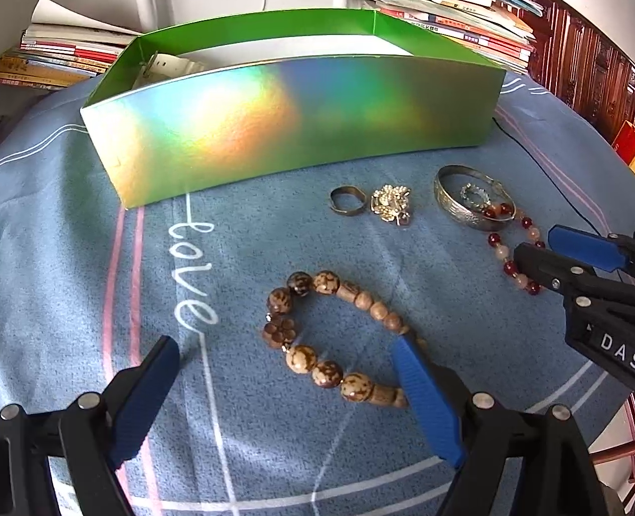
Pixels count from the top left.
Estimate how far point (304, 33) lies from point (485, 271) in the physical scene. A rough figure will do. Don't use digits. Thirty centimetres.
Where in the image can you see a shiny green box? (284, 118)
